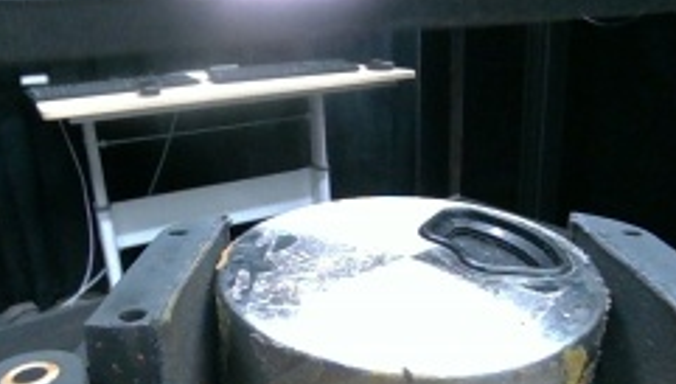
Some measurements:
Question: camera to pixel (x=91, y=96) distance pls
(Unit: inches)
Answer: 55.0 in

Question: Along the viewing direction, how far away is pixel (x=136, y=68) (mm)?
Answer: 1773 mm

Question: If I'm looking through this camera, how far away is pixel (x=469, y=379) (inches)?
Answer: 2.5 in

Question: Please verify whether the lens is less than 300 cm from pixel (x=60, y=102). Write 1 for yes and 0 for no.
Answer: 1

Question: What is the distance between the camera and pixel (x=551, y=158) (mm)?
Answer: 1504 mm

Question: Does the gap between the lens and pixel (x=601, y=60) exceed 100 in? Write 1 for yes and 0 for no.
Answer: 0

